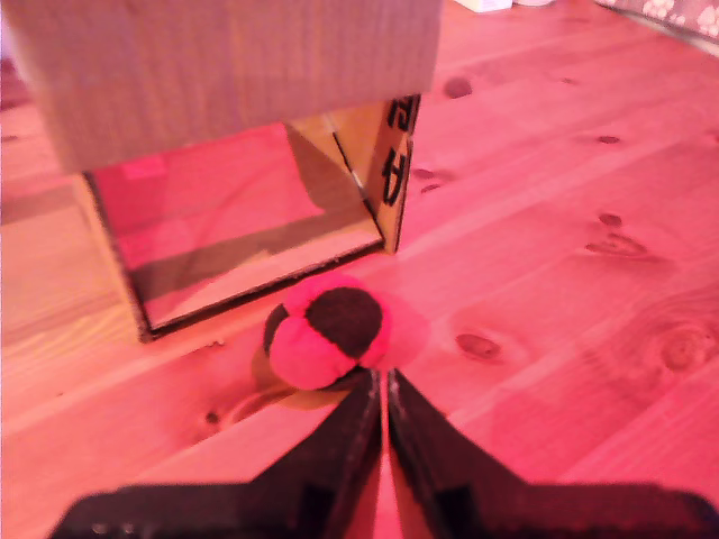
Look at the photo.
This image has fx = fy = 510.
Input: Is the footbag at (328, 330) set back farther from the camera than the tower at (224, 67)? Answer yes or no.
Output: yes
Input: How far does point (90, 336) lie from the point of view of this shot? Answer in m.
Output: roughly 0.250 meters
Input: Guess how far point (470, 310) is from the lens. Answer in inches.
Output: roughly 10.9 inches
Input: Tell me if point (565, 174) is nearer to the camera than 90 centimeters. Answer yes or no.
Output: yes
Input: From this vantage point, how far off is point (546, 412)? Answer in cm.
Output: roughly 23.7 centimeters
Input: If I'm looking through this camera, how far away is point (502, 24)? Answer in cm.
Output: roughly 55.8 centimeters
